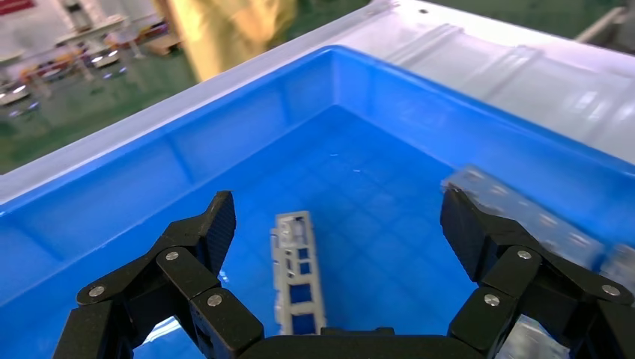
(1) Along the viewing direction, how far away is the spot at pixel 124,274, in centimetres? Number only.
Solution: 9.9
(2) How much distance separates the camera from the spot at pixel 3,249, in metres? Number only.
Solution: 0.250
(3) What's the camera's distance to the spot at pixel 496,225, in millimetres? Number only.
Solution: 121
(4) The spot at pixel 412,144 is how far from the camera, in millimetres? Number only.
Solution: 355
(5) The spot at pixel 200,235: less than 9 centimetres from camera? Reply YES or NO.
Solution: NO
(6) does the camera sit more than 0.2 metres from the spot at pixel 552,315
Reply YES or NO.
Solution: NO
